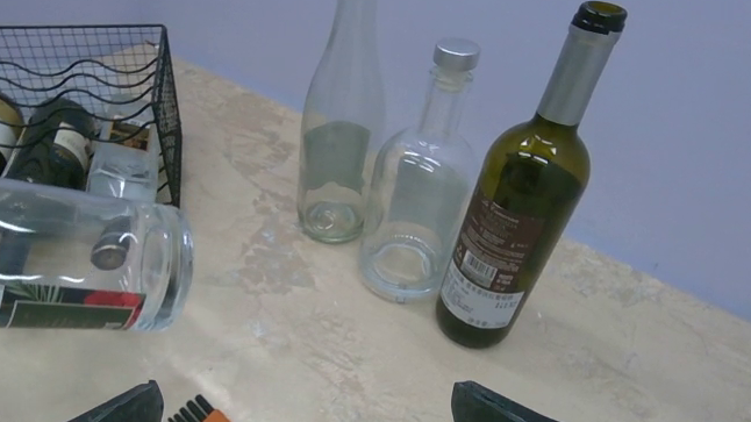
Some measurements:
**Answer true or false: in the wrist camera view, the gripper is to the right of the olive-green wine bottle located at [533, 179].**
false

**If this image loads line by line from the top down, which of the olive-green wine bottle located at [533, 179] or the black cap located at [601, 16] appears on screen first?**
the black cap

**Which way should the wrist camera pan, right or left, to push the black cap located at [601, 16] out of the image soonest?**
left

